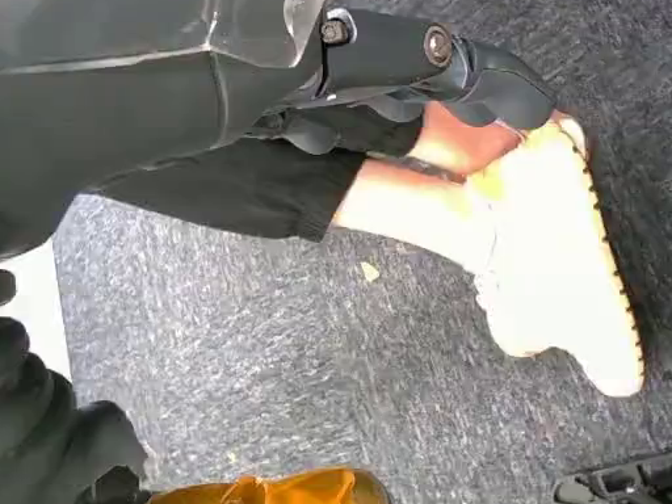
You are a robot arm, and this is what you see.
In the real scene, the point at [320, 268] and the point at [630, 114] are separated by 473 mm, point to point.
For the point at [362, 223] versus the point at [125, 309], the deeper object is the point at [125, 309].
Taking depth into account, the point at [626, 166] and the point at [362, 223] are 284 mm apart.
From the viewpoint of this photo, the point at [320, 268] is 849 mm away.
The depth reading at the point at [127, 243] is 1256 mm.
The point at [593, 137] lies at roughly 573 mm from the camera.
